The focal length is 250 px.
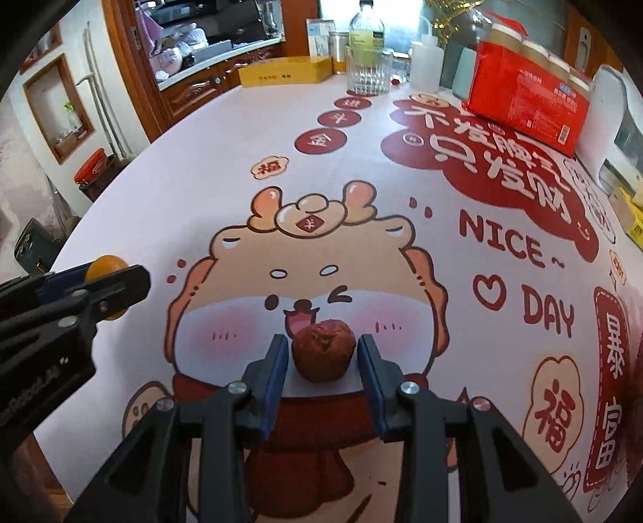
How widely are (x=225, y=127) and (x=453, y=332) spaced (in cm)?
36.1

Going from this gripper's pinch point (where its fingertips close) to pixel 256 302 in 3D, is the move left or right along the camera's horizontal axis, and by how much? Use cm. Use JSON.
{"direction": "left", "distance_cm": 4.1}

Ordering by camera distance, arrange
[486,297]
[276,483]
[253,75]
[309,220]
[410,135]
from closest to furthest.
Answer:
[276,483] < [486,297] < [309,220] < [410,135] < [253,75]

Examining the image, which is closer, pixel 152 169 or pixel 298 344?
pixel 298 344

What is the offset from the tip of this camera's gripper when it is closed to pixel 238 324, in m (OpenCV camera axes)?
(-0.052, -0.008, 0.010)

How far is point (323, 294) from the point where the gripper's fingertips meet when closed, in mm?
32

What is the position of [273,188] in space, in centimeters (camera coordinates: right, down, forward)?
(-4.3, -7.7, 19.9)

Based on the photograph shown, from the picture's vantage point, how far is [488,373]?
0.114 metres

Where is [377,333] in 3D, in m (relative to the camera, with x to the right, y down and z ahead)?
(0.031, 0.032, 0.133)

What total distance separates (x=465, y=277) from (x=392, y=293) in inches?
2.19

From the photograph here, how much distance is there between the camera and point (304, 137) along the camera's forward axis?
0.799 ft

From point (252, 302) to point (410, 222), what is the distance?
0.126 metres

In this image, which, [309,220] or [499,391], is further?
[309,220]

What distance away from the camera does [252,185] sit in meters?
0.203

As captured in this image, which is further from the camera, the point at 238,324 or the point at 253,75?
the point at 253,75

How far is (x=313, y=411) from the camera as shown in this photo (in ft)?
0.372

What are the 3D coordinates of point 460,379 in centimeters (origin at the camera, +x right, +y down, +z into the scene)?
(7.9, 5.8, 11.5)

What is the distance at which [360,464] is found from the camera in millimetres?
97

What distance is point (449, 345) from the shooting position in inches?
4.96

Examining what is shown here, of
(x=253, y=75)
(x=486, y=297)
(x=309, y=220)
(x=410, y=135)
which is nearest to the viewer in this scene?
(x=486, y=297)

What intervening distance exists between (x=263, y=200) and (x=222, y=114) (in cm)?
26.7

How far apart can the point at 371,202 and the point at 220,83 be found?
5.003ft

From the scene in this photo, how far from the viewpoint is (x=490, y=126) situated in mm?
283

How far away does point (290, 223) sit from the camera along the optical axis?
6.97 inches

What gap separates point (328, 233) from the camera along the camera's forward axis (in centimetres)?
17.0

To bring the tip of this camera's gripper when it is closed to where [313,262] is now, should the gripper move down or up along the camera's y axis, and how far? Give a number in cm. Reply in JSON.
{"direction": "up", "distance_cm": 4.6}

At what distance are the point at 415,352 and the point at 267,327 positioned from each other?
85 mm
